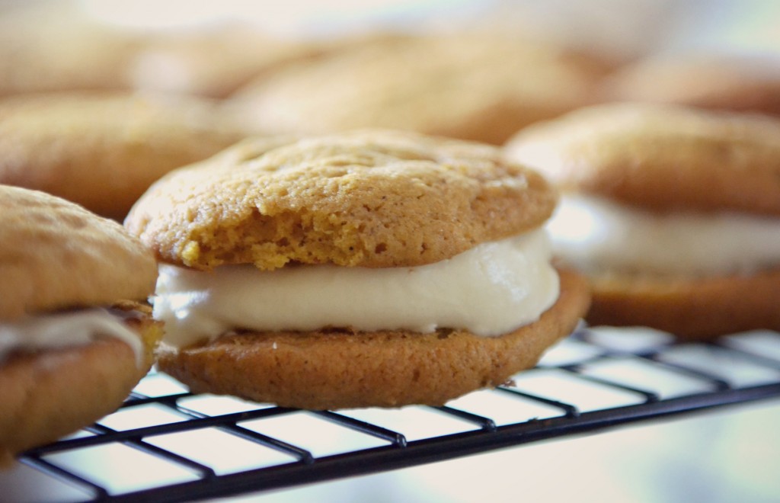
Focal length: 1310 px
**Report the depth value at the top cookie half at x=340, y=202.
[a] 10.7 centimeters
[b] 2.9 centimeters
[c] 5.6 centimeters
[d] 20.3 centimeters**
d

**Which of these is closer to the viewer: the spot at pixel x=552, y=159 or the spot at pixel x=474, y=334?
[a] the spot at pixel x=552, y=159
[b] the spot at pixel x=474, y=334**
b

**I need to know: is the spot at pixel x=5, y=318 nearer the camera than the spot at pixel x=471, y=343 is?
[a] Yes
[b] No**
a

**i need the depth for the cookie crust at x=369, y=362
[a] 20.5 centimeters
[b] 36.4 centimeters**
a

**From the camera, how far is the pumpkin sandwich cookie at x=356, y=270?
[a] 20.8 centimeters
[b] 12.5 centimeters**
a

**Can you measure the pumpkin sandwich cookie at x=356, y=270 to the top cookie half at x=340, y=202?
[a] 1.2 centimeters
[b] 4.9 centimeters
[c] 2.4 centimeters**
a

